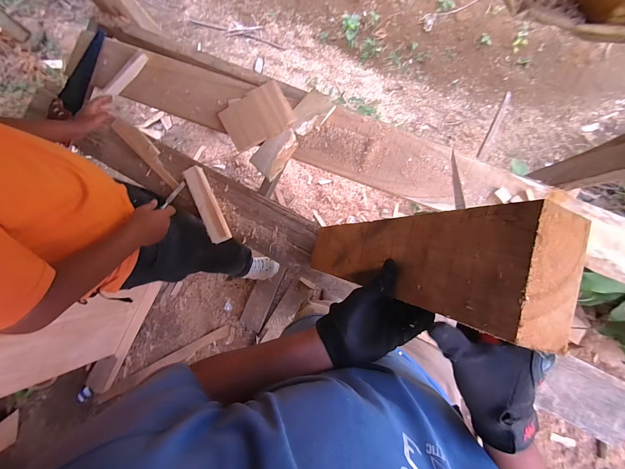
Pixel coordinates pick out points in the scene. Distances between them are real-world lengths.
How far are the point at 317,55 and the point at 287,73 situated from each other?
0.29 metres

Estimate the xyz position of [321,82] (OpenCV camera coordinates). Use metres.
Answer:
(0.071, -1.160, 2.058)

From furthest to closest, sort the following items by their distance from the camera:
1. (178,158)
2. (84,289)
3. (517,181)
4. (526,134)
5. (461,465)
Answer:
(526,134) → (178,158) → (517,181) → (84,289) → (461,465)

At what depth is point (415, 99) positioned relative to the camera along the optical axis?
82.46 inches

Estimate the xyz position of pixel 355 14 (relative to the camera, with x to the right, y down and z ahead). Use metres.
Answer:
(0.316, -1.632, 1.998)

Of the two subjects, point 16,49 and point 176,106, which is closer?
point 176,106

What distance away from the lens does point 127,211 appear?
694 millimetres

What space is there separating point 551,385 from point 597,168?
54.1 centimetres

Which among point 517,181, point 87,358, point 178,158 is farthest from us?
point 87,358

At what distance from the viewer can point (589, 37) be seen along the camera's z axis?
17.66 inches

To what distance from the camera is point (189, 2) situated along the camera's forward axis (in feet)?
6.63

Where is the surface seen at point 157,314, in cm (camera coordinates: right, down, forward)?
(-84.9, 43.8, 147.7)

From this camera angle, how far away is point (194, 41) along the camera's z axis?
196.4 cm

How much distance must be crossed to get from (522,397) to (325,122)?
29.27 inches

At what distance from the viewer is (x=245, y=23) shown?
6.670 feet

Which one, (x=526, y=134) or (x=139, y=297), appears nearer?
(x=139, y=297)

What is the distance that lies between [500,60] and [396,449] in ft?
8.62

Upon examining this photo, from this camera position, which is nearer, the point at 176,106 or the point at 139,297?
the point at 176,106

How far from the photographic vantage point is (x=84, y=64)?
2.930 ft

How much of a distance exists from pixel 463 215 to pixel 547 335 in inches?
5.07

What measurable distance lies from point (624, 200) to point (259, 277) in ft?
8.07

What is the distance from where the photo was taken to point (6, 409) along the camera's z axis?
4.808 feet

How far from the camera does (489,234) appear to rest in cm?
25.4
